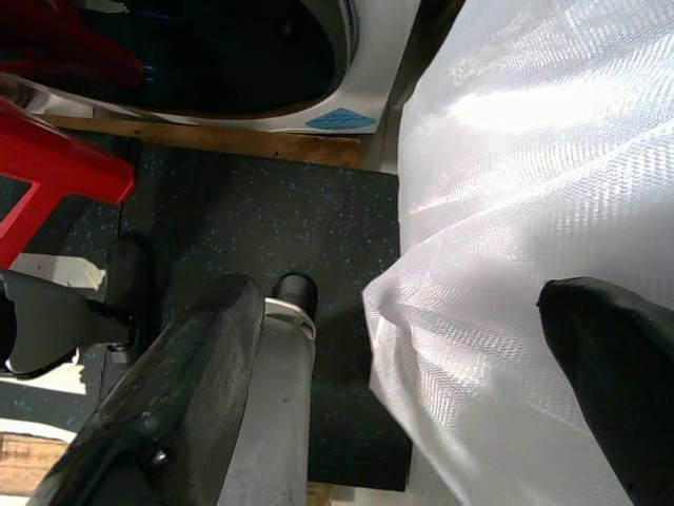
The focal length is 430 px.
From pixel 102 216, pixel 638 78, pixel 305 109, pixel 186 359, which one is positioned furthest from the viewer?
pixel 102 216

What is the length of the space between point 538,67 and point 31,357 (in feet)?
1.409

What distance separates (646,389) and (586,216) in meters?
0.048

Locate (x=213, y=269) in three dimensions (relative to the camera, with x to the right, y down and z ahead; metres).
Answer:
(-0.187, 0.031, 0.642)

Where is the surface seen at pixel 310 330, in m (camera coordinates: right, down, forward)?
(-0.022, 0.067, 0.350)

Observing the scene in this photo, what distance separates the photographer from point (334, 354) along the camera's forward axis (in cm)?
64.5

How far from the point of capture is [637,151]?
95 millimetres

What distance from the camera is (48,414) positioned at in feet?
2.135

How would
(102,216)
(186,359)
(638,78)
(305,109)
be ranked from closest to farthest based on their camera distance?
(186,359) < (638,78) < (305,109) < (102,216)

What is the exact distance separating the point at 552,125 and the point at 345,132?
0.596 metres

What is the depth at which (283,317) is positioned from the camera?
32.8 cm

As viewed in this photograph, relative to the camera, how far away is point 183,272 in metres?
0.642

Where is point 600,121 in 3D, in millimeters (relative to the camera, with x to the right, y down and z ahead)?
(72, -34, 114)

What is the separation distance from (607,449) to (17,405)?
2.672 feet

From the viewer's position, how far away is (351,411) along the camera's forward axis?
0.647m

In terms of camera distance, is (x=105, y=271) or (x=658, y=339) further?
(x=105, y=271)

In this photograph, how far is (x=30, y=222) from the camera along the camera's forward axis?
20.54 inches

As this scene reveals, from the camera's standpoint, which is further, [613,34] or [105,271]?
[105,271]

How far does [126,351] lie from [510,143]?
0.594 metres

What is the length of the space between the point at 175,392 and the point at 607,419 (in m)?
0.077

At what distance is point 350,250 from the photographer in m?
0.642

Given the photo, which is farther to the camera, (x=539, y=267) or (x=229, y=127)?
(x=229, y=127)

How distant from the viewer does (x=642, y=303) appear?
0.250 feet
